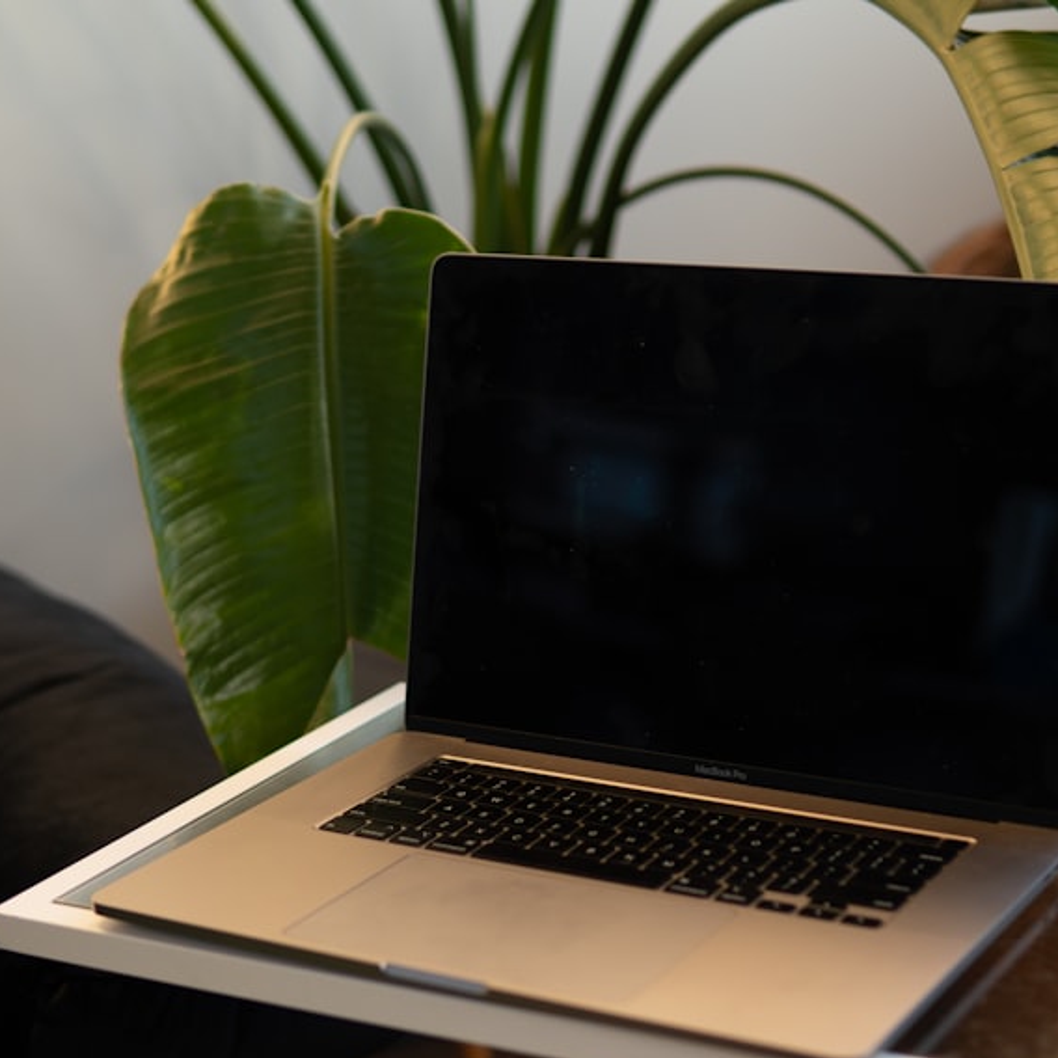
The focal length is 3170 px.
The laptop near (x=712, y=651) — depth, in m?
about 1.47 m
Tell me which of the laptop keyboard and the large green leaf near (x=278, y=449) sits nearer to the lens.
the laptop keyboard
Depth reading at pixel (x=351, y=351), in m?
about 1.75 m
